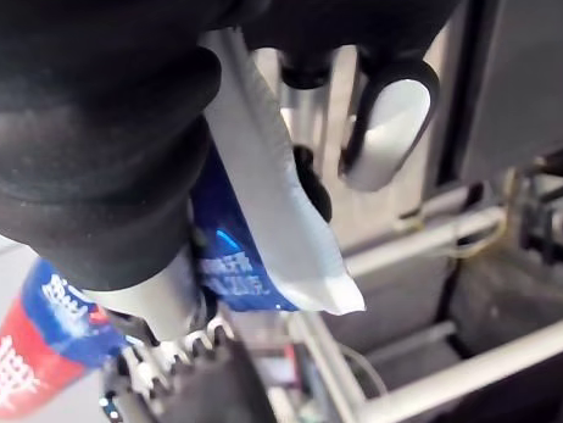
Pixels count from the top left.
Ranking the point at (274, 195) and the point at (53, 374) by depth, the farther comes out as the point at (53, 374).
Along the camera's viewing axis, the point at (202, 318) is 0.096 meters out.
The range from the camera to the point at (491, 368) is 0.831 meters.
In this photo, of the point at (462, 220) and the point at (435, 15), the more distant one is the point at (462, 220).
Measured point to point, the point at (435, 15) and the point at (274, 195) are 0.048 meters apart.
In camera coordinates, the point at (556, 93) has a depth of 0.286 meters.
